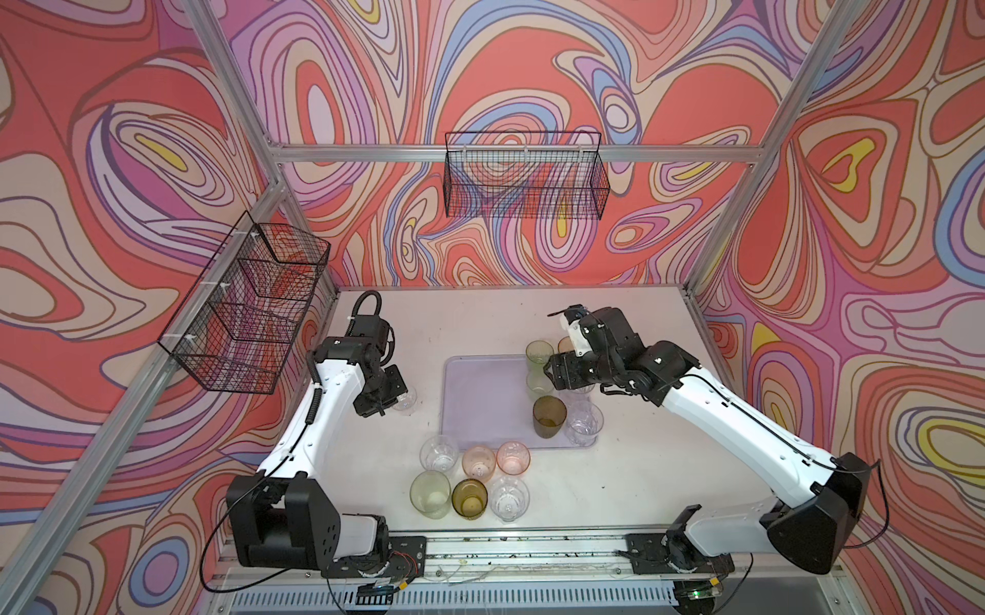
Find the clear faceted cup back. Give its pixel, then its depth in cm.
(586, 422), 92.0 cm
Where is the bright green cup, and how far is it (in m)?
(539, 351), 0.980 m
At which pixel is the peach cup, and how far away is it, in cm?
(479, 462), 86.2 cm
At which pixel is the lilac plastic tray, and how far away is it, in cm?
(485, 400), 96.3 cm
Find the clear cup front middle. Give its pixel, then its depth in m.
(510, 496), 0.824 m
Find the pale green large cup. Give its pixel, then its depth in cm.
(429, 492), 83.2 cm
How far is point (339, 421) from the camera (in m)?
0.51
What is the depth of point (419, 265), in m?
1.20
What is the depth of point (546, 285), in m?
1.27
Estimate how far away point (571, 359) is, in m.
0.67
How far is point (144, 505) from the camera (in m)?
0.60
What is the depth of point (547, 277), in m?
1.25
